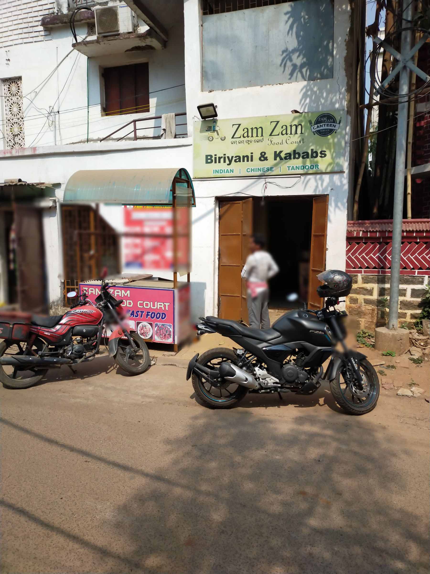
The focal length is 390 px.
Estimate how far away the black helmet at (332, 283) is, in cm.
322.5
